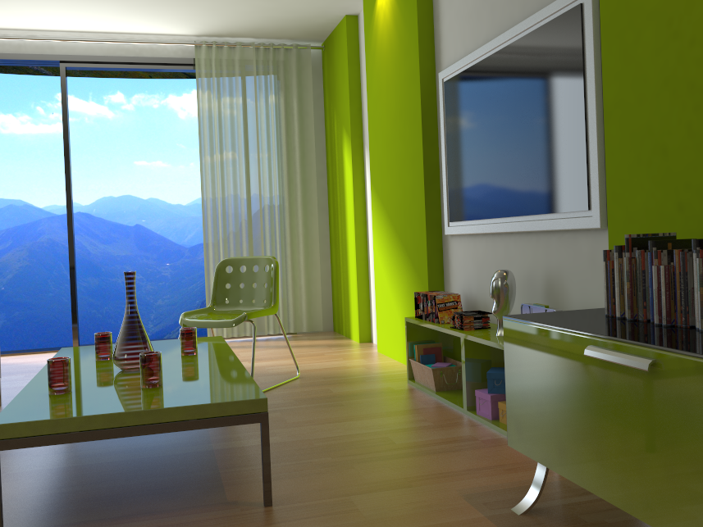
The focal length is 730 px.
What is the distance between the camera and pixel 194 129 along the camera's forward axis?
12352 mm

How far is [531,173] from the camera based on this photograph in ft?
10.5

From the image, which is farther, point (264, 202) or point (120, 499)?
point (264, 202)

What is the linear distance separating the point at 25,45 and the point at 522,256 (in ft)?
15.5

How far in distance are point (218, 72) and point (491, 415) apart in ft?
14.0

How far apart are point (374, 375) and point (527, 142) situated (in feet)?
6.09

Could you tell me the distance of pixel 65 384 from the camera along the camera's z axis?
8.30 ft

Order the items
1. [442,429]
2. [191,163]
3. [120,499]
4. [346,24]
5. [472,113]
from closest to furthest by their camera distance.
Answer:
[120,499]
[442,429]
[472,113]
[346,24]
[191,163]

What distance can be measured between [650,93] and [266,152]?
4455 millimetres

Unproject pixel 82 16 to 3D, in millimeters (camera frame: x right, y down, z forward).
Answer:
(-2068, -1898, 5580)

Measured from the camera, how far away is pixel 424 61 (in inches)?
168

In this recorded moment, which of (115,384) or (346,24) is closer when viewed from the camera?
(115,384)

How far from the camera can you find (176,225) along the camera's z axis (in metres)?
12.4

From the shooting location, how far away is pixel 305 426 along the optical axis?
331 centimetres

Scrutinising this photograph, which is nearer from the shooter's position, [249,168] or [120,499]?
[120,499]

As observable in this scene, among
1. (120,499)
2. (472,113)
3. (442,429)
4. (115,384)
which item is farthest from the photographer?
(472,113)

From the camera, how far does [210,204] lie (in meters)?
6.27

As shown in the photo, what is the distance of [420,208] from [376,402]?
1.25 metres

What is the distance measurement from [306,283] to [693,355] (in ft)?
16.9

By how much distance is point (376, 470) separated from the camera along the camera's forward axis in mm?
2645

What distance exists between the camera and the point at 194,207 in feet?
40.7

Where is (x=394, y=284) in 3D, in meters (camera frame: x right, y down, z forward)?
(0.29, 0.14, 4.91)

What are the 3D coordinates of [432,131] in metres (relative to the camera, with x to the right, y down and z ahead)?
(0.48, -0.78, 4.29)
